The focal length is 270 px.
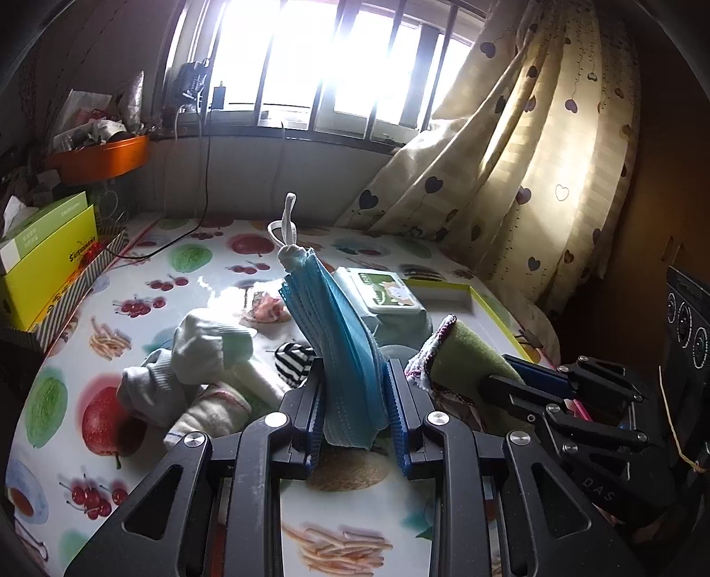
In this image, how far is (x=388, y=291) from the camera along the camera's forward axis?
0.32 m

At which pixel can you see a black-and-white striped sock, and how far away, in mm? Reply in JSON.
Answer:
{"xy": [295, 361], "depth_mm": 252}

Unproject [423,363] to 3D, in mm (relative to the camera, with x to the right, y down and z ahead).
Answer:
(38, 35, 142)

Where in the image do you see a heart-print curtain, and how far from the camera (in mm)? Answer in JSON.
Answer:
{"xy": [510, 177], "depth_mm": 602}

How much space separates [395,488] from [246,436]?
0.611 ft

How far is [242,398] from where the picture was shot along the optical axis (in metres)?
0.19

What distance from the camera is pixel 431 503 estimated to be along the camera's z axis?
0.594 ft

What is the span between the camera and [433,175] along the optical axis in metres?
0.56

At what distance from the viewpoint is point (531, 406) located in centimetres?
11.5

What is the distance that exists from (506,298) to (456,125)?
0.52 meters

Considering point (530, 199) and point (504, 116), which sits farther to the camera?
point (530, 199)

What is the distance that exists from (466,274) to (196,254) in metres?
0.56

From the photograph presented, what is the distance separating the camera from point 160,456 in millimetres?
161

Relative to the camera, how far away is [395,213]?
638mm

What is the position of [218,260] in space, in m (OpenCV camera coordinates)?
(-0.230, -0.064, 0.424)

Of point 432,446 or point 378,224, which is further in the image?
point 378,224

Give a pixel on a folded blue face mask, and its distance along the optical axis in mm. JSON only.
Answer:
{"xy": [337, 337], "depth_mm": 105}

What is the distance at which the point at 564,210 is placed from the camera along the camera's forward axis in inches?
25.13

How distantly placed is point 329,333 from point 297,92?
67.9 cm

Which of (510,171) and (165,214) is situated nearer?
(165,214)
